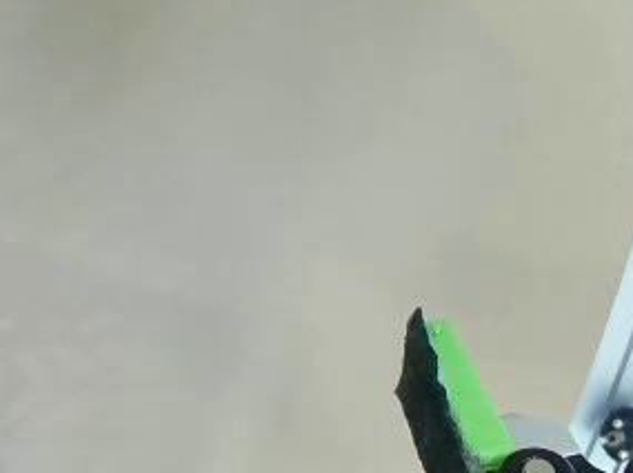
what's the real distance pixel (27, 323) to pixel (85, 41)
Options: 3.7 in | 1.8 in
3.7 in
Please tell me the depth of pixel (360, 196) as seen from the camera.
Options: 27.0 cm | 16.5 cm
27.0 cm
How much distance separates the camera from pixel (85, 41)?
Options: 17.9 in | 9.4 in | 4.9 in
9.4 in
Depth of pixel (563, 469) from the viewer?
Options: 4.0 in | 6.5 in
4.0 in
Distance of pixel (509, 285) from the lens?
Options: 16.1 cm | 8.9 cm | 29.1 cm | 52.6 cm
29.1 cm
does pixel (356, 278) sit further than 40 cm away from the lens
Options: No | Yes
No
